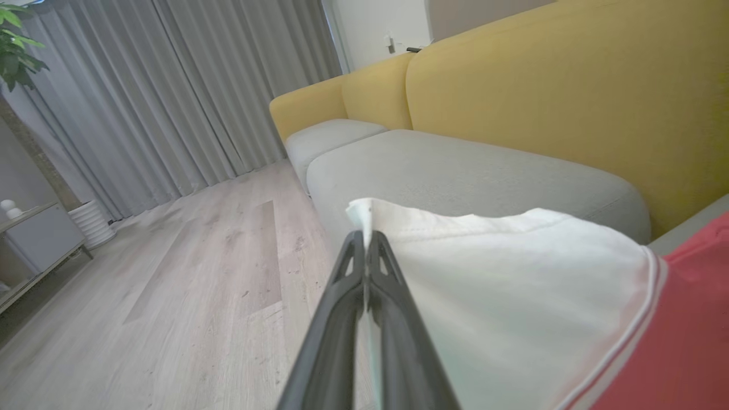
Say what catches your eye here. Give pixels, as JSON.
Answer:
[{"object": "garment", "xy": [512, 296]}]

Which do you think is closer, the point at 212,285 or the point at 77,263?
the point at 212,285

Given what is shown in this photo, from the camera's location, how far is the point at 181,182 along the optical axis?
3.039 metres

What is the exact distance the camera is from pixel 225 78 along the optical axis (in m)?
2.839

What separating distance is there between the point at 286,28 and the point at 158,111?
1567 millimetres

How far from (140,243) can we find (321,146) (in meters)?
1.687

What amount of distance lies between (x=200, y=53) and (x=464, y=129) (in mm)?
2901

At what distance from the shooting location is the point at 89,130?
8.549 feet

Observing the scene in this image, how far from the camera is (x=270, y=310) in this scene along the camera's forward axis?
3.276 ft

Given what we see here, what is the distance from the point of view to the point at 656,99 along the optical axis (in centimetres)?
48.3

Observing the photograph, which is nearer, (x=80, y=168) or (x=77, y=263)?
(x=77, y=263)

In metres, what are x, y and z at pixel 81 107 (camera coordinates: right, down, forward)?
(-2.709, -1.054, 2.522)

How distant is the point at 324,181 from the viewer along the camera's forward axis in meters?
1.016

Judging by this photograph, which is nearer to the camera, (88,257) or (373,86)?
(373,86)

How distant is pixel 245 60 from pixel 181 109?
2.750 feet

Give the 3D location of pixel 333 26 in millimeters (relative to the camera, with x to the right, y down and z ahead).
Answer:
(-321, -1995, 2860)

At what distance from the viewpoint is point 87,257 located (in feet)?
6.959

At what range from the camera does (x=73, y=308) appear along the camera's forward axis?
4.680ft
